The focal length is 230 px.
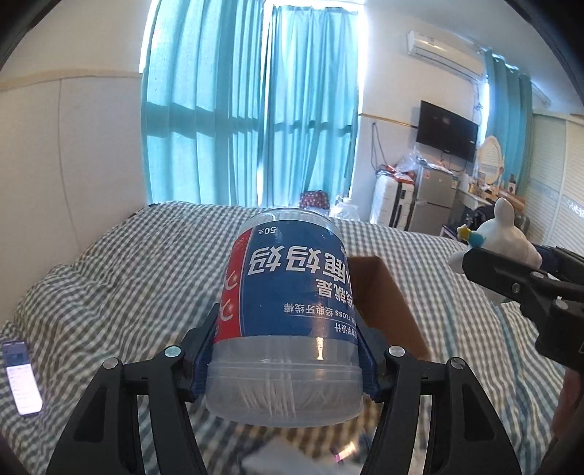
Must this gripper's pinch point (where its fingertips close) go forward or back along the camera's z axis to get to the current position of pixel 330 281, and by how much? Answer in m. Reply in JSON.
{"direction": "back", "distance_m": 0.050}

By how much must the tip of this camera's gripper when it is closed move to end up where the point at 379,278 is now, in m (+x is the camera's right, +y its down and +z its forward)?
(0.147, 0.008, 0.189)

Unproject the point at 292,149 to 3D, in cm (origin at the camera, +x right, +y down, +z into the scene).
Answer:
(9.1, -100.3, 208.6)

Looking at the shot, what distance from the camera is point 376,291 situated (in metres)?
0.33

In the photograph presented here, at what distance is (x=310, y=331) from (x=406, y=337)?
23.5 centimetres

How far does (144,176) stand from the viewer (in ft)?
2.15

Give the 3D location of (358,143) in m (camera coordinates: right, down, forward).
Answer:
(0.705, -1.005, 1.864)

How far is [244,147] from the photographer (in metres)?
1.62

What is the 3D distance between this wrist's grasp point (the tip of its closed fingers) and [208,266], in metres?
0.36

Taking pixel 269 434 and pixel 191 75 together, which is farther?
pixel 191 75

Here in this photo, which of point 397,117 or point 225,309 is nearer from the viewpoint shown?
point 225,309

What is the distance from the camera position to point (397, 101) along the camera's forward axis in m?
1.55

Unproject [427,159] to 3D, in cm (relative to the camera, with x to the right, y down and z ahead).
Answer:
(137.2, -87.1, 170.1)

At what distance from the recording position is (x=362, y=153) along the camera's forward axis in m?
1.89

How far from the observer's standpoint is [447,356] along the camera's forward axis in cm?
27.4

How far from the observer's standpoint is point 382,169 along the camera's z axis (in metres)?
1.84

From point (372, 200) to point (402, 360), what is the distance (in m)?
2.25

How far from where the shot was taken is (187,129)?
2.968 feet

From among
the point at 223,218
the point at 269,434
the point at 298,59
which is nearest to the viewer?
the point at 269,434

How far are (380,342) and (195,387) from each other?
0.07 m

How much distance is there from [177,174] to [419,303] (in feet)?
3.54

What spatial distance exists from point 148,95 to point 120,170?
34.9cm

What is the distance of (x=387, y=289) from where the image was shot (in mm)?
295

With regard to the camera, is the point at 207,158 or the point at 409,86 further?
the point at 409,86

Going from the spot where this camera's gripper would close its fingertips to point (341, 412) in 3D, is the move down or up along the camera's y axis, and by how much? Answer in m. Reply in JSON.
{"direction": "down", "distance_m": 0.020}

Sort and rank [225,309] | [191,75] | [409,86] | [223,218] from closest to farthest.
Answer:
1. [225,309]
2. [223,218]
3. [191,75]
4. [409,86]

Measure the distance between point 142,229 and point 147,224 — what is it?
0.03 meters
